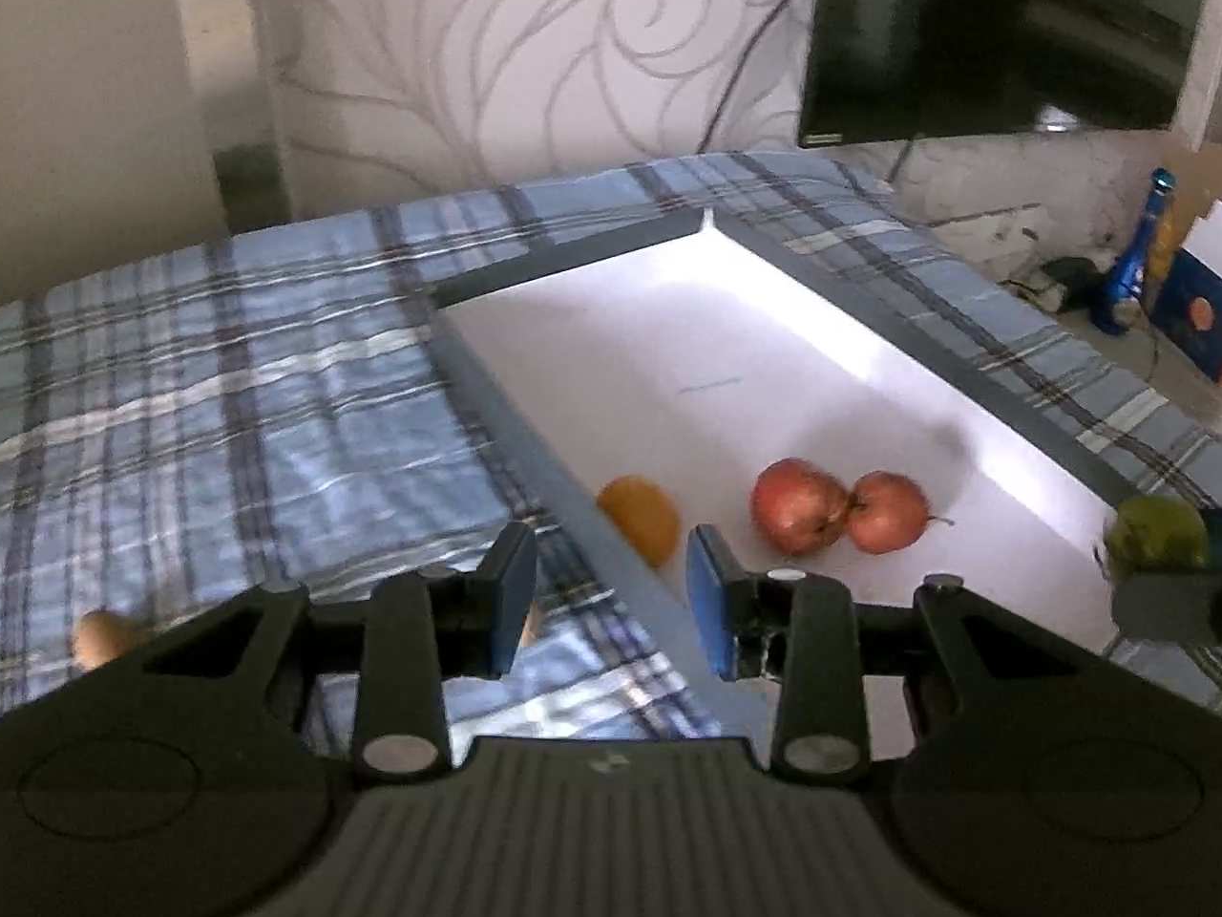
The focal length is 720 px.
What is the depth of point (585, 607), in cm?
24.2
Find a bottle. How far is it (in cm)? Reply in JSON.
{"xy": [1120, 299], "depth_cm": 100.8}
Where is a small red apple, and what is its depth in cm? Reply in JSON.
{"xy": [796, 501], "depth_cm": 23.8}
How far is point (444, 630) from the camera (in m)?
0.10
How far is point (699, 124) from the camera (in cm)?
67.2
